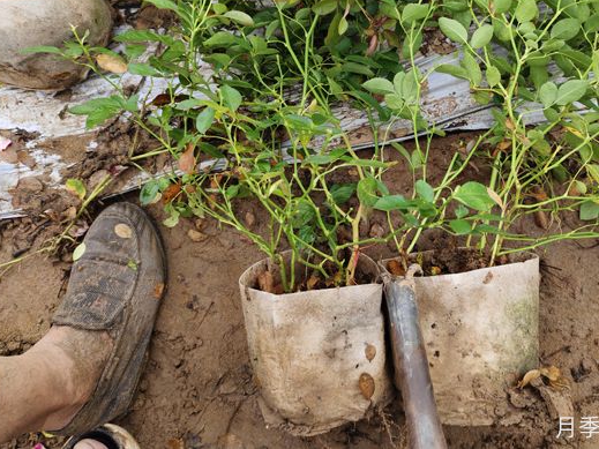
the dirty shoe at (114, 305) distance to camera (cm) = 96.2
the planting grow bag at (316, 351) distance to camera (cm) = 83.7
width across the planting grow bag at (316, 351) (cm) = 15.1
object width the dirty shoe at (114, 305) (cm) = 11.6
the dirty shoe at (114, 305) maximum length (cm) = 27.9
